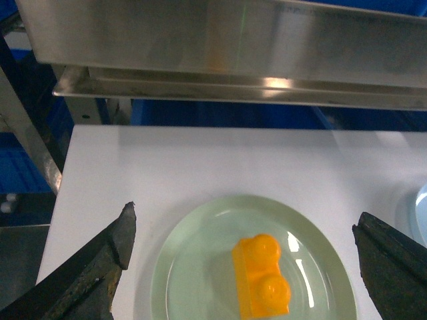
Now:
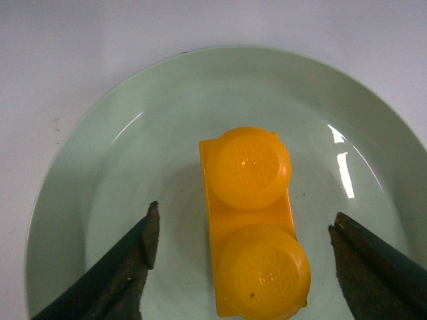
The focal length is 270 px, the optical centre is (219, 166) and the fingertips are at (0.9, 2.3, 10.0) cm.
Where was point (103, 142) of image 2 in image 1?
[182, 237]
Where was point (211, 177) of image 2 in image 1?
[252, 252]
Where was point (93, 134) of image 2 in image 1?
[178, 233]
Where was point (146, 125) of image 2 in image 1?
[201, 230]
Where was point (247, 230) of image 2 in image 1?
[263, 276]
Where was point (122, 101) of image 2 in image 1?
[193, 217]
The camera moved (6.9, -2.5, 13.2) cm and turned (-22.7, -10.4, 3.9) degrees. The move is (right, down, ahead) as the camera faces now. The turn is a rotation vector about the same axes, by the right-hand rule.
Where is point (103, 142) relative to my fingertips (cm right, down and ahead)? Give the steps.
Same point in image 1: (182, 237)
Lens distortion: small
Corrected for the turn = (182, 237) rotated by (22.7, 10.4, -3.9) degrees = (233, 128)
Shift in x = 233 - 103 = 130 px
Pixels from centre = 233 - 219 = 14 px
Depth = (focal length * move right - pixels from centre * move ahead) / shift = (270 * 6.9 - 14 * 13.2) / 130 = (1863 - 184.8) / 130 = 1678.2 / 130 = 12.9 cm
Right of the camera = (x - centre x) * depth / focal length = (103 - 219) * 12.9 / 270 = -5.5 cm
Down from the camera = (y - centre y) * depth / focal length = (142 - 166) * 12.9 / 270 = -1.1 cm
Offset = (right, down, depth) - fingertips = (-5.5, -1.1, 12.9) - (0.9, 2.3, 10.0) = (-6.4, -3.4, 2.9) cm
Is that point where the fingertips would close? no
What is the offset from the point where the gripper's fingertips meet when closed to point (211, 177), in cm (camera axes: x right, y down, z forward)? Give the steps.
Same point in image 1: (252, 252)
Lens distortion: small
Corrected for the turn = (252, 252) rotated by (22.7, 10.4, -3.9) degrees = (304, 139)
Shift in x = 304 - 211 = 93 px
Pixels from centre = 304 - 219 = 85 px
Depth = (focal length * move right - pixels from centre * move ahead) / shift = (270 * 6.9 - 85 * 13.2) / 93 = (1863 - 1122) / 93 = 741 / 93 = 8.0 cm
Right of the camera = (x - centre x) * depth / focal length = (211 - 219) * 8.0 / 270 = -0.2 cm
Down from the camera = (y - centre y) * depth / focal length = (177 - 166) * 8.0 / 270 = 0.3 cm
Offset = (right, down, depth) - fingertips = (-0.2, 0.3, 8.0) - (0.9, 2.3, 10.0) = (-1.1, -2.0, -2.0) cm
Is that point where the fingertips would close? no
